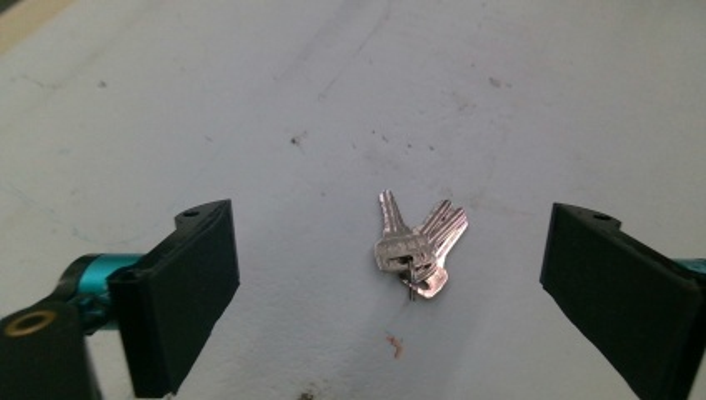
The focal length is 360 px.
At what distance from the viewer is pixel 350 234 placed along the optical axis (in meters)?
0.21

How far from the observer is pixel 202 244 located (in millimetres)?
81

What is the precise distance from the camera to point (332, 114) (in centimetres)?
24.7

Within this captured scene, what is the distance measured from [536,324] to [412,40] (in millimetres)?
214

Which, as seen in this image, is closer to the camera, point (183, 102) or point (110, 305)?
point (110, 305)

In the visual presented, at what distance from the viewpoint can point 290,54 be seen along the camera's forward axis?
0.898 ft

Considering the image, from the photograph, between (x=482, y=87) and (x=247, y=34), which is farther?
(x=247, y=34)

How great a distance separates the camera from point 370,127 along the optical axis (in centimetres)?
24.2

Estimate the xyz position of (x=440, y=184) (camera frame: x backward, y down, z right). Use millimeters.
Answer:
(-222, -10, 53)

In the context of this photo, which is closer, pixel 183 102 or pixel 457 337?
pixel 457 337

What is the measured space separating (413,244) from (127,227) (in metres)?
0.17

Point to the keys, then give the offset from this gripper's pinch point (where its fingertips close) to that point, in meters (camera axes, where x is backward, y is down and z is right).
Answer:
(420, 247), offset (-0.086, 0.019, 0.027)

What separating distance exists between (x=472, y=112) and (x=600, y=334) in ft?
0.62

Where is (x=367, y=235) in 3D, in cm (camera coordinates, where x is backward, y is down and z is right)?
(-20.8, 2.0, 0.8)

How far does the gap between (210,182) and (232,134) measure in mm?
38

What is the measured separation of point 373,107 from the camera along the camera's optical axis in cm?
25.0

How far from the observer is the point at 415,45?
0.28 meters

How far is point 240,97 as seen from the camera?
0.841 ft
